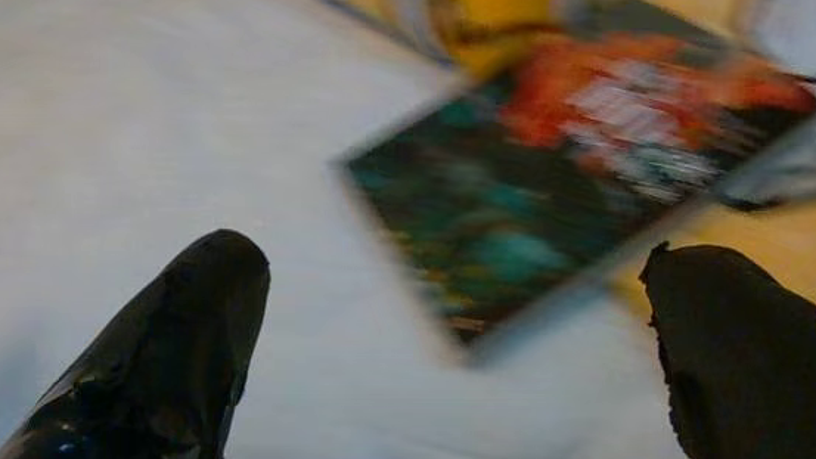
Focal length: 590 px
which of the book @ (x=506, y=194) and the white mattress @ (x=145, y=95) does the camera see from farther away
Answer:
white mattress
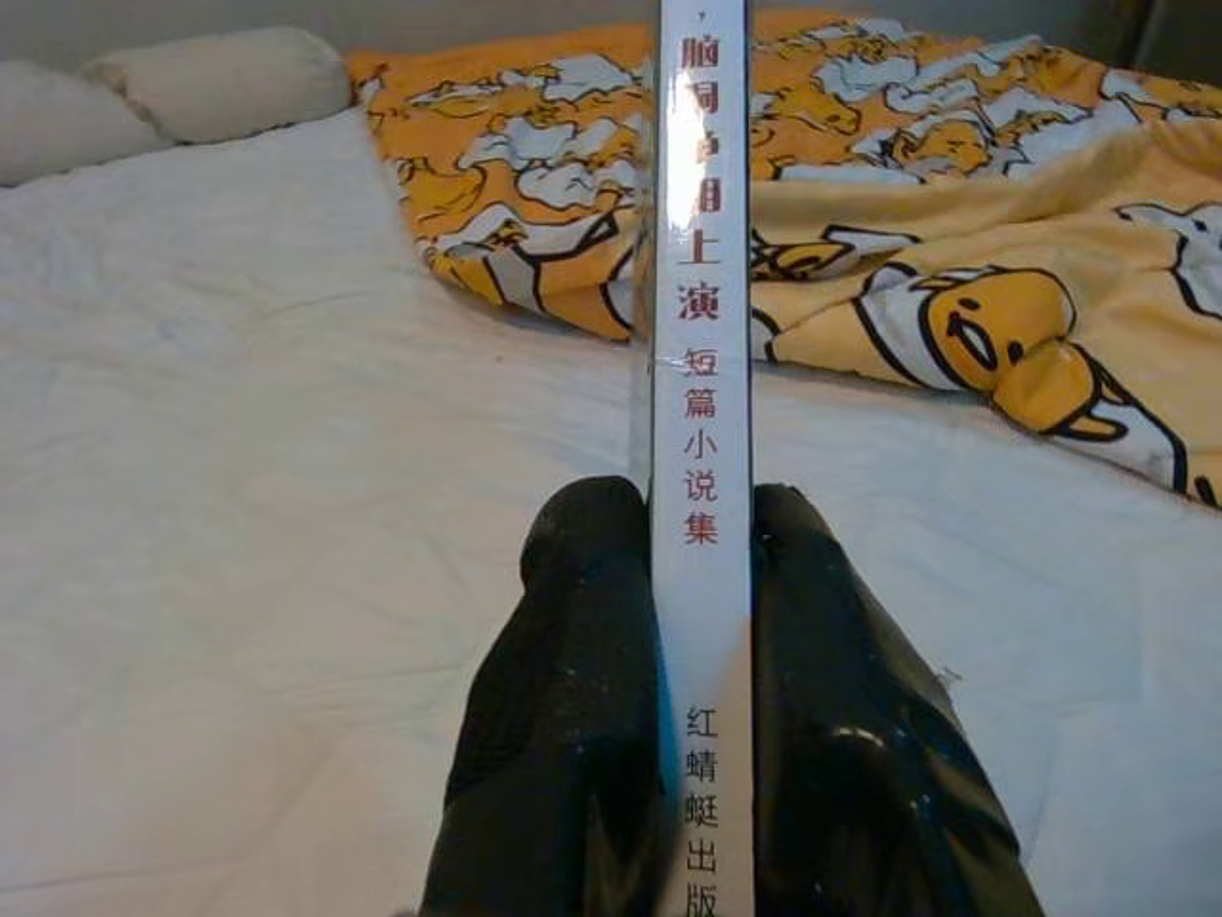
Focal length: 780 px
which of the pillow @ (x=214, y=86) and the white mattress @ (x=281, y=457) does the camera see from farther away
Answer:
pillow
